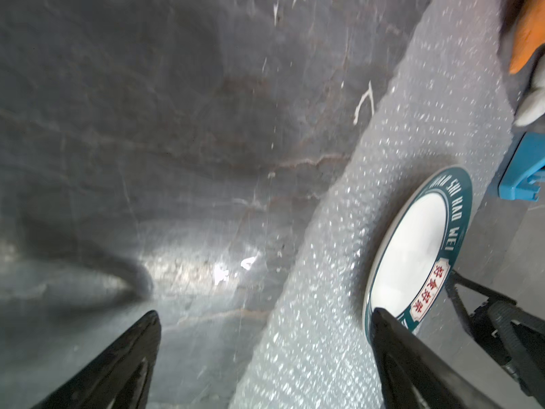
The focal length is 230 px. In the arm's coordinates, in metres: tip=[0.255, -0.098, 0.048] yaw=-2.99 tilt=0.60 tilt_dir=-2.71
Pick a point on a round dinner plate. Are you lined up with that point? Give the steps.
Round dinner plate: pixel (424, 237)
Where the gripper would land if lowered vertically: (229, 280)
Gap right in the image ≈ 0.217 m
Gap up in the image ≈ -0.034 m (measured in the arm's xy plane; from this camera angle, the point appears above the landing spot)
Image right, in the arm's axes = (cos(yaw), sin(yaw)) = (cos(-2.99), sin(-2.99)) = (-0.989, -0.151)
Image up, in the arm's axes = (-sin(yaw), cos(yaw)) = (0.151, -0.989)
Move = gap right * image right + gap up * image up = 0.217 * (-0.989, -0.151) + (-0.034) * (0.151, -0.989) = (-0.220, 0.001) m
Target = tip + move = (0.255, -0.098) + (-0.220, 0.001) = (0.035, -0.097) m
Distance to move = sqrt((-0.220)^2 + 0.001^2) = 0.220 m
Lined up (within 0.02 m)? 0.220 >= 0.02, so no
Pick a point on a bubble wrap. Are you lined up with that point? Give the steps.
Bubble wrap: pixel (442, 118)
Where the gripper would land if lowered vertically: (229, 280)
Gap right in the image ≈ 0.207 m
Gap up in the image ≈ 0.077 m
Image right, in the arm's axes = (cos(yaw), sin(yaw)) = (cos(-2.99), sin(-2.99)) = (-0.989, -0.151)
Image up, in the arm's axes = (-sin(yaw), cos(yaw)) = (0.151, -0.989)
Move = gap right * image right + gap up * image up = 0.207 * (-0.989, -0.151) + 0.077 * (0.151, -0.989) = (-0.193, -0.107) m
Target = tip + move = (0.255, -0.098) + (-0.193, -0.107) = (0.062, -0.205) m
Distance to move = sqrt((-0.193)^2 + (-0.107)^2) = 0.221 m
Lined up (within 0.02 m)? 0.221 >= 0.02, so no
